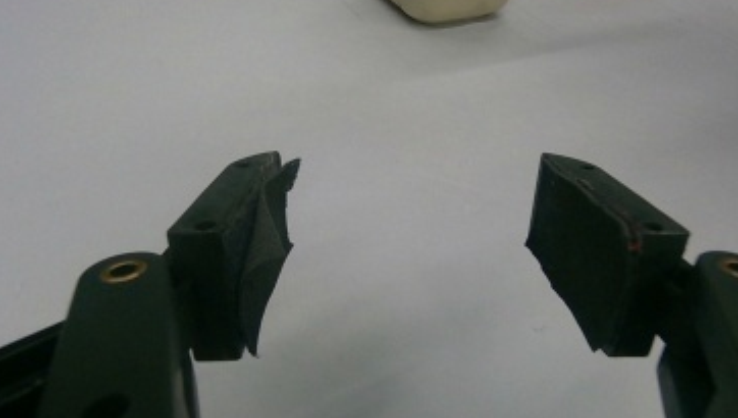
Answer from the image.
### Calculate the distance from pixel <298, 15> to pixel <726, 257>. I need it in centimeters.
27.7 centimeters

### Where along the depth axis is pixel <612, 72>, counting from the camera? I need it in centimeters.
26.8 centimeters

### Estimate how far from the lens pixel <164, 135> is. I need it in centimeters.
20.2 centimeters

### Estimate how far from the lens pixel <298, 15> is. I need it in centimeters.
28.9 centimeters

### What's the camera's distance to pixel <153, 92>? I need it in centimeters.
22.3 centimeters

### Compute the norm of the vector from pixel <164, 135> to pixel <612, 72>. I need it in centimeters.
25.8 centimeters

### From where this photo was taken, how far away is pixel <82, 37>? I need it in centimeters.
25.3 centimeters

